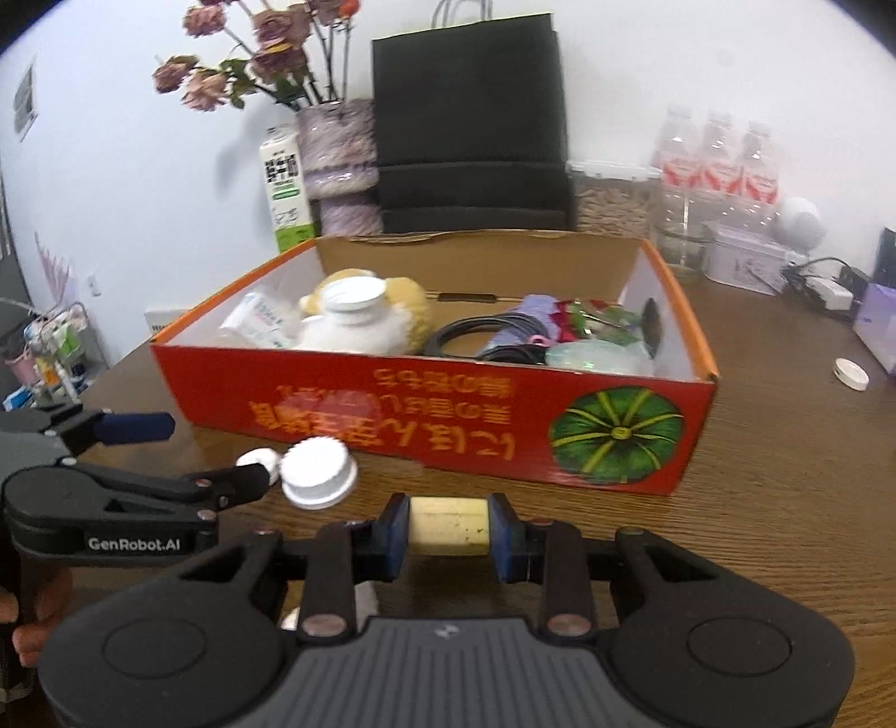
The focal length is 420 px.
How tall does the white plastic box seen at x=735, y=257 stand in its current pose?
5.9 centimetres
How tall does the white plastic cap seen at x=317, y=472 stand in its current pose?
1.7 centimetres
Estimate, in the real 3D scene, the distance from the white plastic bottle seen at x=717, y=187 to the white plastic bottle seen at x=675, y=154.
7.3 centimetres
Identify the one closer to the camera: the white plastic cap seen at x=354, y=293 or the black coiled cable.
The white plastic cap
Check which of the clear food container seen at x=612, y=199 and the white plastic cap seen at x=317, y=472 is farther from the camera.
The clear food container
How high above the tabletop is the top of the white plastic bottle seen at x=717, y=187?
20.8 centimetres
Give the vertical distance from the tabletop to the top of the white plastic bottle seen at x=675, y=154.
20.5 centimetres
